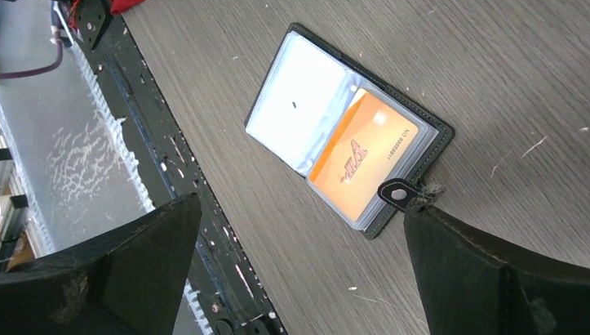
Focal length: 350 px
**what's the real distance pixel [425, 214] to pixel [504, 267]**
Somewhere around 49 millimetres.

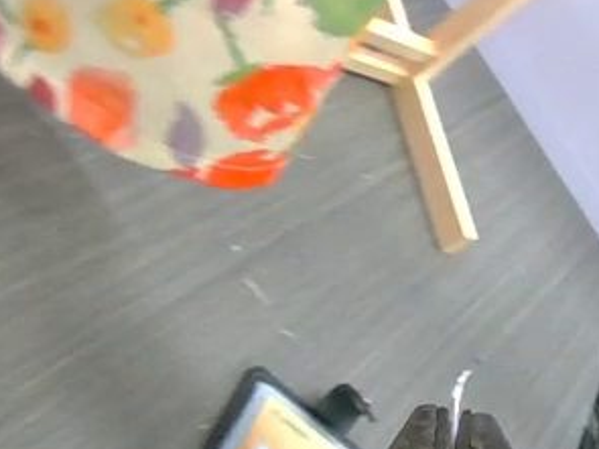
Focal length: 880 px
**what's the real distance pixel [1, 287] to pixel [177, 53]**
Somewhere around 129 millimetres.

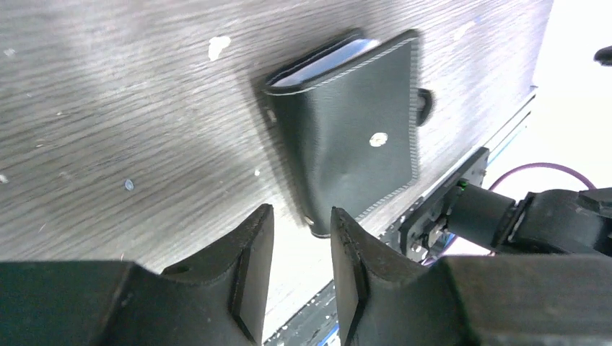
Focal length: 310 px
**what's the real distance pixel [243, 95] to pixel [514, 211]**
Somewhere around 310 millimetres.

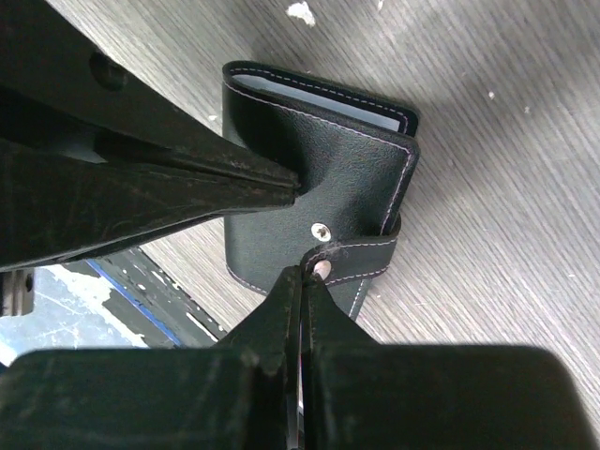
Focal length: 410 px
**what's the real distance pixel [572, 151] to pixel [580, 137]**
Somewhere around 5 millimetres.

